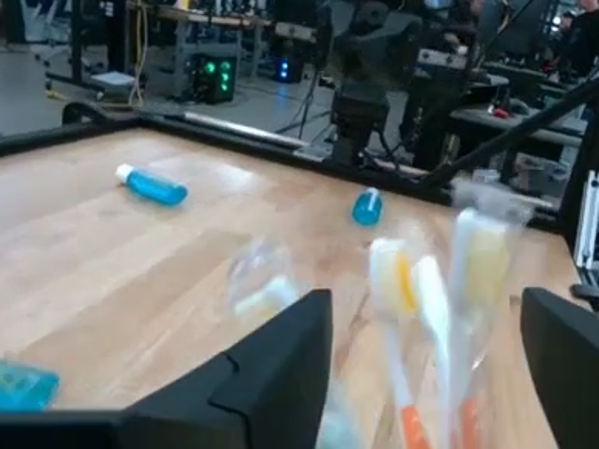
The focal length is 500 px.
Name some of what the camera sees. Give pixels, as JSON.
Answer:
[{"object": "toothbrushes", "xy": [437, 303]}]

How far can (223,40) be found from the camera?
215.67 inches

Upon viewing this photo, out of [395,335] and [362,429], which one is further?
[395,335]

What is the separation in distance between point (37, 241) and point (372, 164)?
1.607 ft

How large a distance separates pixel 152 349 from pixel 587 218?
0.570 m

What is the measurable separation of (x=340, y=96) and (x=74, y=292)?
476mm

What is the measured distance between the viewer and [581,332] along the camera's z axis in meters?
0.075

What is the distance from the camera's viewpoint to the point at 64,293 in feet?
1.375

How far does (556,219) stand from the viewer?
2.315ft

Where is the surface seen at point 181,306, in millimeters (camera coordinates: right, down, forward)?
(-92, 65, 421)

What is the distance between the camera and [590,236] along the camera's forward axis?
62.1 centimetres

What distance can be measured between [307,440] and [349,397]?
0.269 meters

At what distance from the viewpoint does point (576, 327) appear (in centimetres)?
7.7

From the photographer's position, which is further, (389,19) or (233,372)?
(389,19)

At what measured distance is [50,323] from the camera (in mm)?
383

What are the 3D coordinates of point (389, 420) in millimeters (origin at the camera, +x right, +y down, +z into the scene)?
(60, 129, 324)

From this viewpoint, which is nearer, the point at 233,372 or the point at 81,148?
the point at 233,372

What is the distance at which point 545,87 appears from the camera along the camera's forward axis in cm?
319.4
